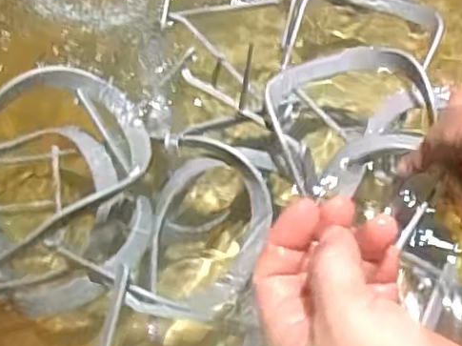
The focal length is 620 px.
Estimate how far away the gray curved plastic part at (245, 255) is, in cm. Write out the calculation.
Endpoints: (226, 143), (168, 318)
True size ≈ 17.2 cm
Size in the image = √((226 - 168)² + (318 - 143)²) = 184 px
Depth = focal length · true size / size in the image = 620 · 17.2 / 184 = 58.0 cm
